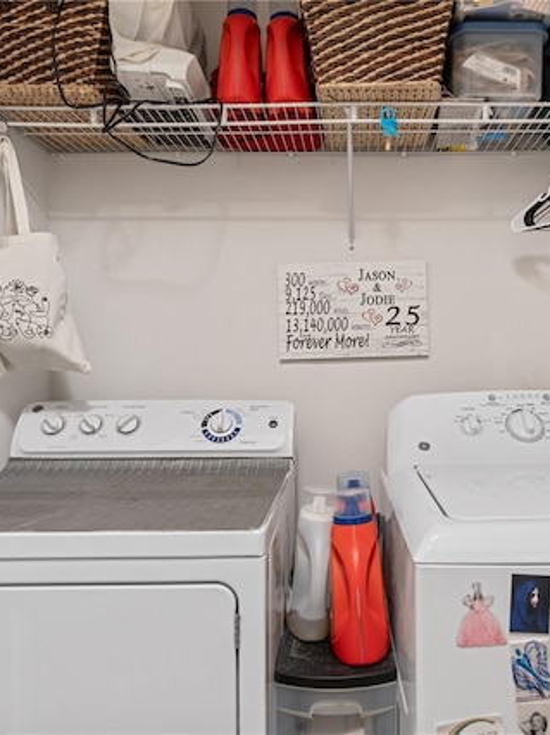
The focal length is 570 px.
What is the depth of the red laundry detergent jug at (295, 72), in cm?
141.3
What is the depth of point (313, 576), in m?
1.161
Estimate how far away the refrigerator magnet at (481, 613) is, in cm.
81.1
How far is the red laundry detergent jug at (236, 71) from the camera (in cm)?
141.5
